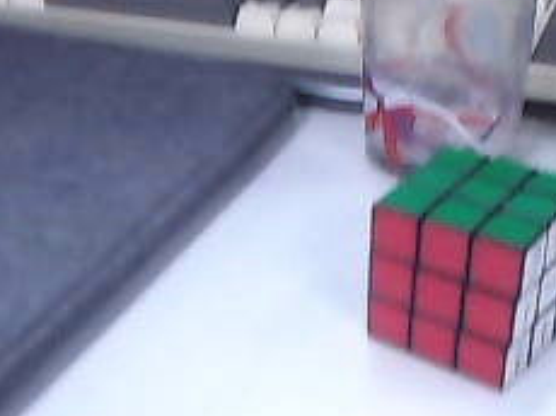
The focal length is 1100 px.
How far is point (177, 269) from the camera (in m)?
0.434
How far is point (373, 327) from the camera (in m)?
0.392
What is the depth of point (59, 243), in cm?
41.0
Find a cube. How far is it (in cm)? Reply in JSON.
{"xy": [475, 235], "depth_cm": 34.9}
